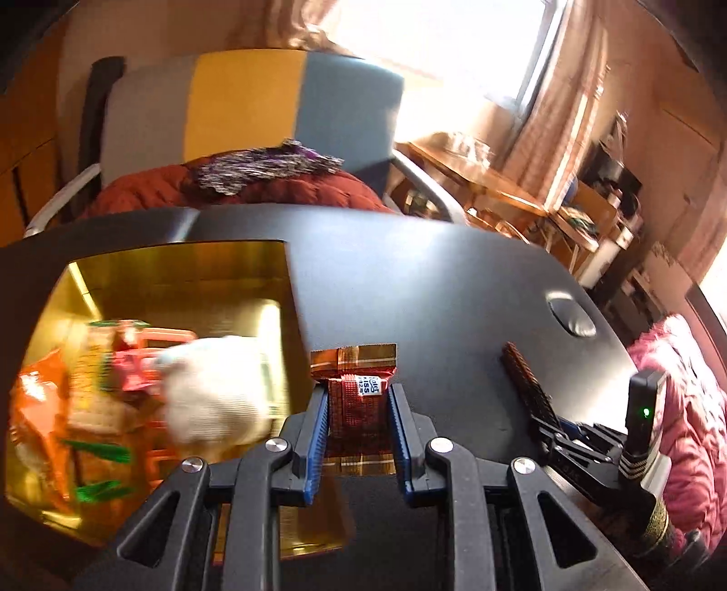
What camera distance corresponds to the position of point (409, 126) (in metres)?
1.101

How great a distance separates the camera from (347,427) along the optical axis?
10.8cm

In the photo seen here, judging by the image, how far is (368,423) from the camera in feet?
0.353

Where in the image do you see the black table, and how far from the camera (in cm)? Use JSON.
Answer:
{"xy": [432, 282], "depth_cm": 38.5}

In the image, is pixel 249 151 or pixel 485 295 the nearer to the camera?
pixel 485 295

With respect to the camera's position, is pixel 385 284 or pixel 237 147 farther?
pixel 237 147

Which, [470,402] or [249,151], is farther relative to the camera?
[249,151]

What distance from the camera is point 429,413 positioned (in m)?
0.241

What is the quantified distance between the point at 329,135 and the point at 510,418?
3.103 feet

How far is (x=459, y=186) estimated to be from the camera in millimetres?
865

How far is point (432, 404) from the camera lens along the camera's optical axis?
0.814 ft

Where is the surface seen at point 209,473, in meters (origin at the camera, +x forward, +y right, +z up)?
(0.064, -0.044, -0.046)

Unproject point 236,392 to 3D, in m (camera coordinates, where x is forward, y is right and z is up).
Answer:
(0.140, -0.067, -0.042)

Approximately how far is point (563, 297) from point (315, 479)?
62.8 cm

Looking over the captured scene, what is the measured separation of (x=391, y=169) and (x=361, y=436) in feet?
3.407

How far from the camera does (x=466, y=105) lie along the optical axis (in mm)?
1042

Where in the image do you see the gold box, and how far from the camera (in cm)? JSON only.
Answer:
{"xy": [182, 291], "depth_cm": 26.5}

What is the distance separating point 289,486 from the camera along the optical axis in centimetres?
6.3

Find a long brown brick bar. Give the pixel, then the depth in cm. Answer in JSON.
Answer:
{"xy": [527, 387], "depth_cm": 27.2}

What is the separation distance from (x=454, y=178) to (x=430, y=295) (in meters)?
0.722
